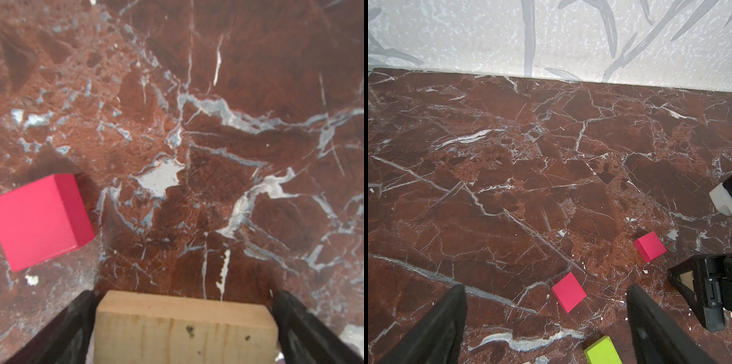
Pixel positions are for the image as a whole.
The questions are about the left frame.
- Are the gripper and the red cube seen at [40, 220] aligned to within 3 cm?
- nope
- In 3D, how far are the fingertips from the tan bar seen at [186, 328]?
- approx 1.2 cm
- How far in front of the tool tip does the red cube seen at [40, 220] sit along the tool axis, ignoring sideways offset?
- Around 0.6 cm forward.
